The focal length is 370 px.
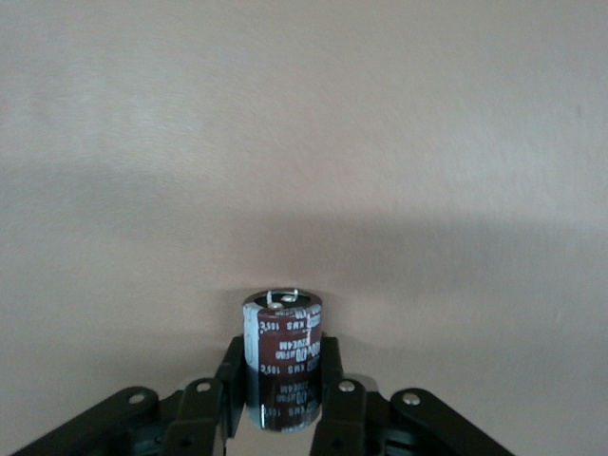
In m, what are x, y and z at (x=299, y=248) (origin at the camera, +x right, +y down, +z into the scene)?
(-0.003, 0.007, 0.156)

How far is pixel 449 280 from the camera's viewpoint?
0.161 metres

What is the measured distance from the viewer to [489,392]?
6.64 inches

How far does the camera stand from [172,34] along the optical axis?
144 mm

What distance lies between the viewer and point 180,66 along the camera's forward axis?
145 mm

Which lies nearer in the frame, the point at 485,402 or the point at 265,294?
the point at 265,294

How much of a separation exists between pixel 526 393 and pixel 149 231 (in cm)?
18.5

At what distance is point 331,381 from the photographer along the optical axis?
0.124 m

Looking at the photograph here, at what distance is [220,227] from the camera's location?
0.505 feet

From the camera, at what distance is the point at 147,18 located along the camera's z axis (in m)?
0.143

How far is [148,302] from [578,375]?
0.197 meters

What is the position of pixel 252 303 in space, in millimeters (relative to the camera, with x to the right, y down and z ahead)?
(-20, 27, 138)

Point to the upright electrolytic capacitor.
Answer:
(283, 357)

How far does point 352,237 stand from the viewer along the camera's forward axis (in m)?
0.157

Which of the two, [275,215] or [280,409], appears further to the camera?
[275,215]

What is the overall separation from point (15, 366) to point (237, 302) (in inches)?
3.94

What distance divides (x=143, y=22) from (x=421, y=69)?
0.112m
